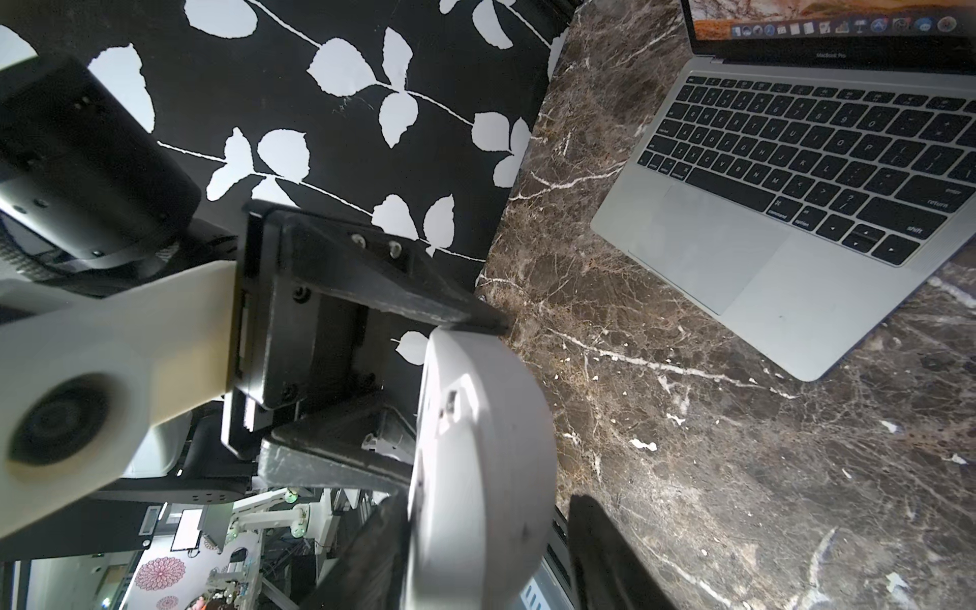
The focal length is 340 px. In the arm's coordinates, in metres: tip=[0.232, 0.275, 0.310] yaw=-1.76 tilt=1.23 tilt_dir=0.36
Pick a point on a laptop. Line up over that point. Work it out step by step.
Laptop: at (791, 200)
Going straight down, the gripper lands at: (833, 505)
Offset right in the picture ≈ 0.052 m (measured parallel to the ground, though from here the point appears left of the landing spot)
Offset up in the picture ≈ 0.222 m
Picture right, in the arm's axes = (cos(yaw), sin(yaw)) = (cos(-1.76), sin(-1.76)) = (-0.188, -0.982)
Picture up, in the arm's axes = (-sin(yaw), cos(yaw)) = (0.982, -0.188)
Move = offset right * picture right + offset up * picture up = 0.052 * (-0.188, -0.982) + 0.222 * (0.982, -0.188) = (0.208, -0.093) m
Goal = tip + move = (0.232, 0.275) + (0.208, -0.093) = (0.440, 0.182) m
Length of the move = sqrt(0.208^2 + (-0.093)^2) = 0.228 m
Lined up to begin with (within 0.02 m)? 0.228 >= 0.02, so no
